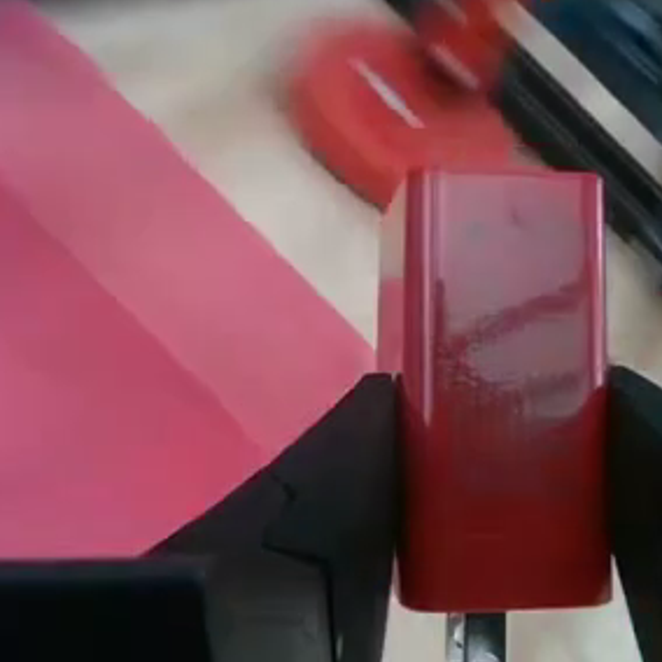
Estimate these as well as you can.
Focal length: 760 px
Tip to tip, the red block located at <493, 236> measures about 5.4 centimeters.
